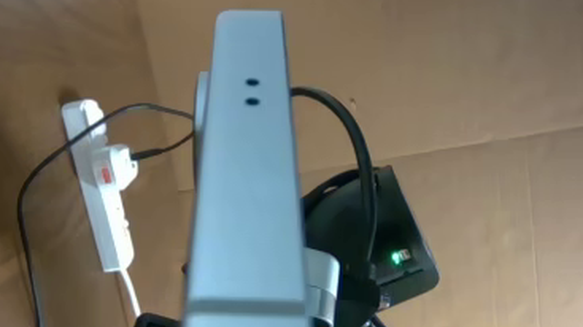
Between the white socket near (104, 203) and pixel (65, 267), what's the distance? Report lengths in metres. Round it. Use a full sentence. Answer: From the white socket near (104, 203) to pixel (65, 267) it is 0.10 m.
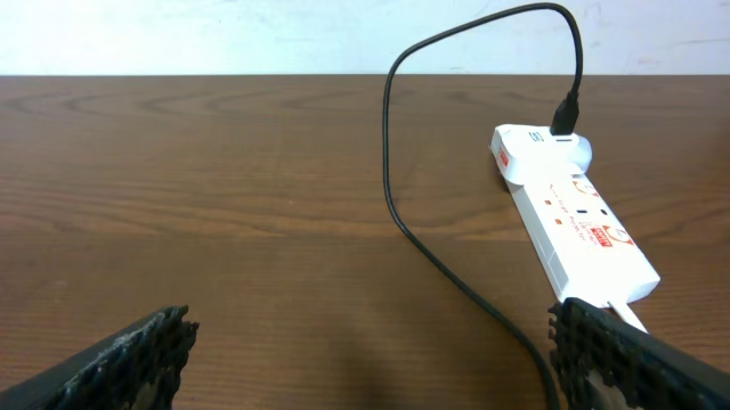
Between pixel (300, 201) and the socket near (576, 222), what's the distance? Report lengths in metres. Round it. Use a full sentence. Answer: From pixel (300, 201) to the socket near (576, 222) it is 0.22 m.
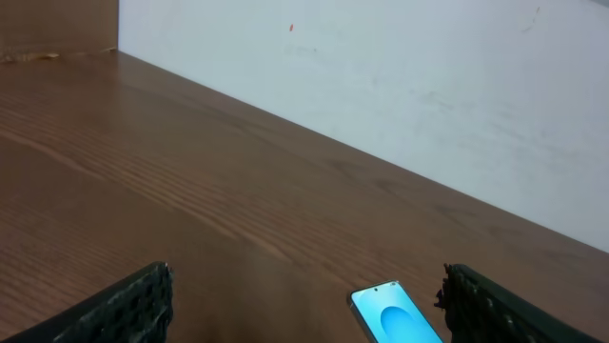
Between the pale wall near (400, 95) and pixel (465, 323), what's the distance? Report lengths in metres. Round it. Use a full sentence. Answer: From the pale wall near (400, 95) to pixel (465, 323) it is 0.53 m.
